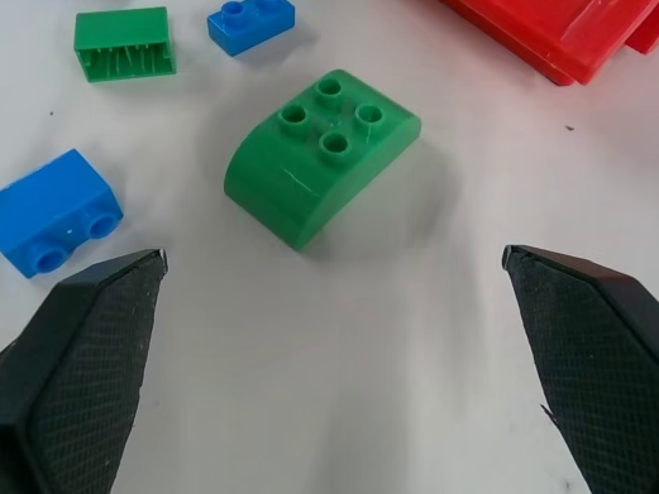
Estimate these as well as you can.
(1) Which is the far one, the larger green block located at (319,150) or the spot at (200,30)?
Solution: The spot at (200,30), I'd say.
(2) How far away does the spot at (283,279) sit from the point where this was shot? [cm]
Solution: 14.9 cm from the camera.
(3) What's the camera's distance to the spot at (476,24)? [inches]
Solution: Somewhere near 8.4 in.
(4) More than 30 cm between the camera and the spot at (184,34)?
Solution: no
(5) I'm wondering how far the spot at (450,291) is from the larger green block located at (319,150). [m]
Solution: About 0.057 m, straight-line.
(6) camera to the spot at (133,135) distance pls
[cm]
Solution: That's 17.5 cm.
